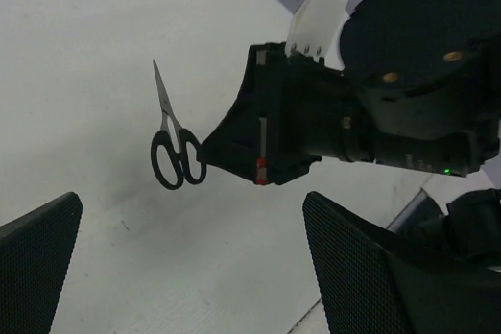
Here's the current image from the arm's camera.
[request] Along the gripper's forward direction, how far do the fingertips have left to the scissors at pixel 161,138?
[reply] Something like 0.146 meters.
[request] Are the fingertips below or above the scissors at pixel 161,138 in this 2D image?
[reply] In the 2D image, the fingertips are below the scissors at pixel 161,138.
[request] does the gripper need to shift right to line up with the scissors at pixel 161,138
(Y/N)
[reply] N.
